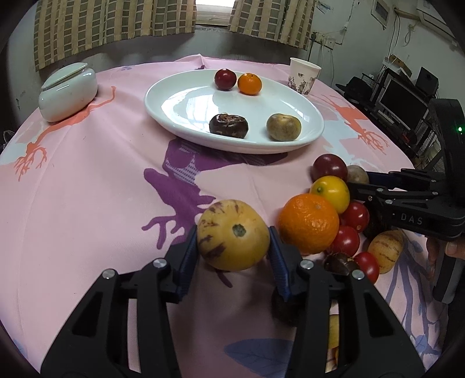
From the image, the width of the striped melon at pixel [232, 234] is estimated at 0.044 m.
In this image, the depth of the white plate at pixel [174, 96] is roughly 0.243 m.
